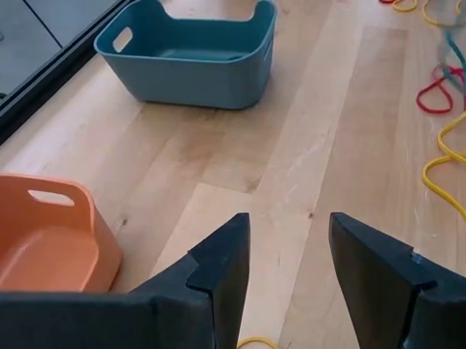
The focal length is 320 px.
1. How far past the fingertips, in the pointing direction, is the orange basket at (32, 242)? (Unit: cm) No need to be exact. Digits only.
10
2. Compute the distance along the gripper's forward axis from the finger tips to the teal basket at (194, 62). (Unit: cm) No need to be exact. Digits only.
17
3. How far is the teal basket at (194, 62) displaced sideways from the gripper fingers? (Unit: cm) No need to be exact. Digits only. Use signs: + is left.
+6
4. In the camera on the hand, the teal basket at (194, 62) is how much up or down from the gripper center line? (Unit: cm) No need to be exact. Digits only. Positive means down.
-6
